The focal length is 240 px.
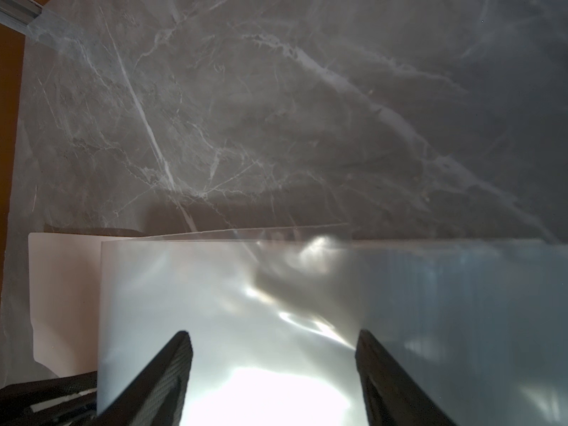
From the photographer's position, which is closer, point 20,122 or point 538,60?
point 538,60

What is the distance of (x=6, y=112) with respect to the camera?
36.0 centimetres

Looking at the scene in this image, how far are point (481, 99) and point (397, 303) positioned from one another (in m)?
0.080

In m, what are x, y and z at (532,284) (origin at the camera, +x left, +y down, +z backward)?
(-0.085, 0.023, -0.087)

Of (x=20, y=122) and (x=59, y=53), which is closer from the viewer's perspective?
(x=59, y=53)

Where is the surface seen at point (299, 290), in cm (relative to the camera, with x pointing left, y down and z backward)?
(-0.7, 3.5, -11.9)

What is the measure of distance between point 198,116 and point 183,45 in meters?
0.058

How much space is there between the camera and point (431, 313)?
95 mm

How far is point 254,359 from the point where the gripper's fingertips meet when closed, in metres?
0.041

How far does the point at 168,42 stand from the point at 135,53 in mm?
46

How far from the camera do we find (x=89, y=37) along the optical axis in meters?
0.248

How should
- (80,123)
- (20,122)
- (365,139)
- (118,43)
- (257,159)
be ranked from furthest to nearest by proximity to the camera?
(20,122)
(80,123)
(118,43)
(257,159)
(365,139)

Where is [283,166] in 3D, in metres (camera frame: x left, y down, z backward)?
(0.001, -0.024, -0.132)

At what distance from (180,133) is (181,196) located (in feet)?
0.146

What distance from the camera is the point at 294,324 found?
118 mm

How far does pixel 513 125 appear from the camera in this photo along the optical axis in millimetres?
90

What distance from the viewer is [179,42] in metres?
0.178

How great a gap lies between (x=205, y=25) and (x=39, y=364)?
0.397 m

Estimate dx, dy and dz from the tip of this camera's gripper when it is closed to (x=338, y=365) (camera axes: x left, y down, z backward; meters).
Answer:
(-0.028, 0.014, -0.013)

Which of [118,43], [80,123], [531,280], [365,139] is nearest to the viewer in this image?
[531,280]

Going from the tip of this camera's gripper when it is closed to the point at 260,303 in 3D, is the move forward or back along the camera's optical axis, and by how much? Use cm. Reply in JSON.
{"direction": "forward", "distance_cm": 3.2}

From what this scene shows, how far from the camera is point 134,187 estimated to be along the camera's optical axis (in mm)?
198

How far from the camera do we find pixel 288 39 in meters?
0.134

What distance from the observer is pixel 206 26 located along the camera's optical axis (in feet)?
0.541

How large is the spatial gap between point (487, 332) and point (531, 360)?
0.042 feet

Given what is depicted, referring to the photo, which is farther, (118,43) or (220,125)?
(118,43)

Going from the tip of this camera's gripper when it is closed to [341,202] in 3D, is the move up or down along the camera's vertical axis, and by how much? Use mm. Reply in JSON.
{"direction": "up", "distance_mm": 54}
